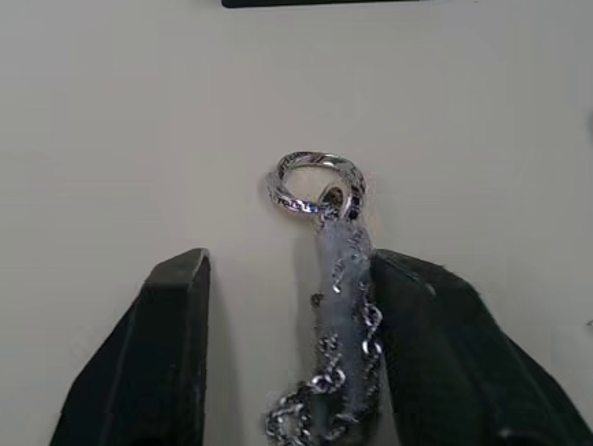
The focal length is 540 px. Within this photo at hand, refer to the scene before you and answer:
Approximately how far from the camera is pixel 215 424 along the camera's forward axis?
0.088 m

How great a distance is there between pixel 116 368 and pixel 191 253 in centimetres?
3.9

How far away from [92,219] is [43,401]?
0.124 feet

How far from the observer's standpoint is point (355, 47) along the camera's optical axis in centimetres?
15.1

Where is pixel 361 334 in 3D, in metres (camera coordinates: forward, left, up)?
(0.089, -0.010, -0.018)

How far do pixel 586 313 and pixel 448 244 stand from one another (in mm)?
27

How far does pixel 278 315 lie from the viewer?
0.101 m

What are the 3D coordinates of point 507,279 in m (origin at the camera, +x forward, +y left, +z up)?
(0.109, -0.041, -0.011)

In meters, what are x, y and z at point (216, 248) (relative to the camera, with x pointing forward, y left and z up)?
(0.108, 0.016, -0.005)

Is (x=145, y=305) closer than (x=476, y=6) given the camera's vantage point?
Yes

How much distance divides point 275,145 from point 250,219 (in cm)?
2.2

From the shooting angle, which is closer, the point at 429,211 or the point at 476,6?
the point at 429,211

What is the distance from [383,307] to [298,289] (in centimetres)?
2.0

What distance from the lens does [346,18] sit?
0.159m

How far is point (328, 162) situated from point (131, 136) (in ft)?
0.153

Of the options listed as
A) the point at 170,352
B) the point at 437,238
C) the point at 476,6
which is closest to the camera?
the point at 170,352

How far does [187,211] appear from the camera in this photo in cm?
11.2

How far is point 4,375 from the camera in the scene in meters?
0.089

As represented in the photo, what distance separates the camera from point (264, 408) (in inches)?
3.56

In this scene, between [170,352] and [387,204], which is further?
[387,204]

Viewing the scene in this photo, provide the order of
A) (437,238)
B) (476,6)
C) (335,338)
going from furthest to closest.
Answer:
(476,6) > (437,238) > (335,338)

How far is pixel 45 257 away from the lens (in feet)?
0.337

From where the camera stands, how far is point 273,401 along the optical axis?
0.091 meters
